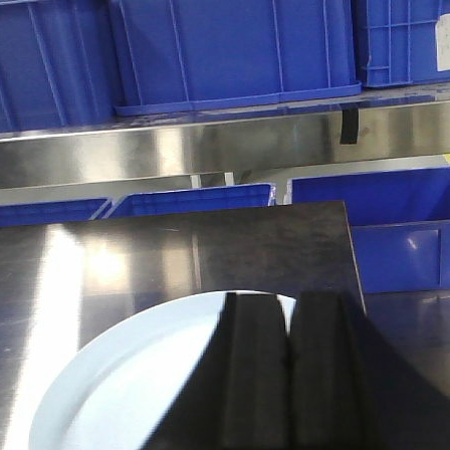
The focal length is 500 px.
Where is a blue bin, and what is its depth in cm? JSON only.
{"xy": [427, 226], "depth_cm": 109.9}
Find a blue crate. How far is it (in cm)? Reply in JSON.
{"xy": [400, 3], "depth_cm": 66.1}
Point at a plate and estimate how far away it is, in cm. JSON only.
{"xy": [107, 400], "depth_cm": 30.5}
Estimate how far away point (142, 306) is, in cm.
40.9
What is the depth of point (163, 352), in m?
0.34
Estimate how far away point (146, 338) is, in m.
0.35
